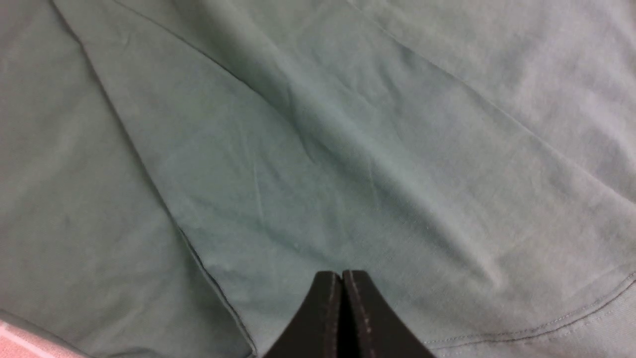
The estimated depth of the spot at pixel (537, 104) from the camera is 27.2 cm.
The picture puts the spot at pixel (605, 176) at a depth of 26.0 cm.
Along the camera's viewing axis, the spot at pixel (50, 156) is 24.8 cm out.
